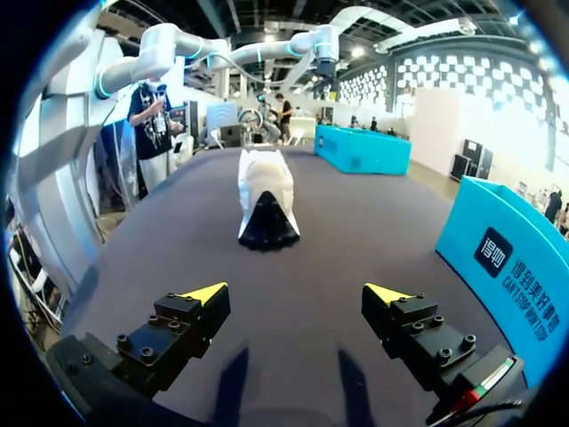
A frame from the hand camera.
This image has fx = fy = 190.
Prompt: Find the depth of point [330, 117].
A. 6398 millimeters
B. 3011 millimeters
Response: A

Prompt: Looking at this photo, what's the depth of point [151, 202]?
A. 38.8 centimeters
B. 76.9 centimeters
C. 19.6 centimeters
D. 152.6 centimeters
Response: A

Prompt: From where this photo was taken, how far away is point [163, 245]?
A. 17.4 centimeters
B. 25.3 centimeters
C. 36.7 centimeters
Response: B

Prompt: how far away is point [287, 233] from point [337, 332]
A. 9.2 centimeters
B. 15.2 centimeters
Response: B

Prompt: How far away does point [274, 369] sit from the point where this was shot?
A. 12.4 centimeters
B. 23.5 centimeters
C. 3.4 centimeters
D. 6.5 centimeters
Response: A

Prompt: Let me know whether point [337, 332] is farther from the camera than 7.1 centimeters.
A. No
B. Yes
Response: B

